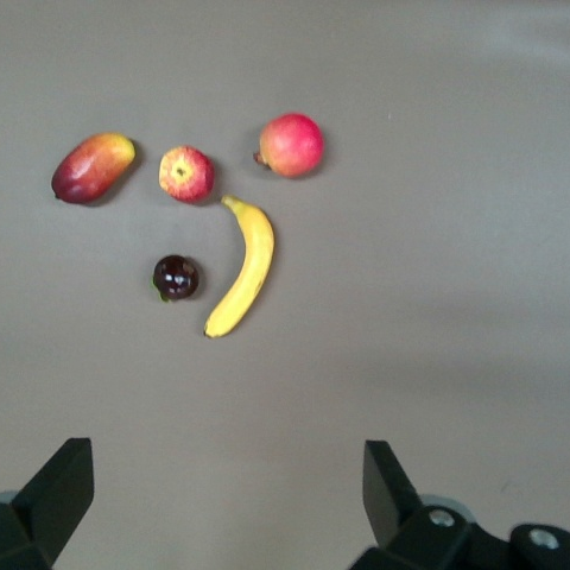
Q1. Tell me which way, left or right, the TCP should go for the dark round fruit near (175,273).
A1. Left.

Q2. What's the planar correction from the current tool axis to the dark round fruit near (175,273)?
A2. Left: 0.095 m; up: 0.046 m.

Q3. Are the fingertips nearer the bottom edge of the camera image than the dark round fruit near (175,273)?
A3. Yes.

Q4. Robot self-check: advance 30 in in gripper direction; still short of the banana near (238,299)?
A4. No.

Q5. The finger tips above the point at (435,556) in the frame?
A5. Yes.

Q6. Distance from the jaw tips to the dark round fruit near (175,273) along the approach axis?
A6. ~0.433 m.

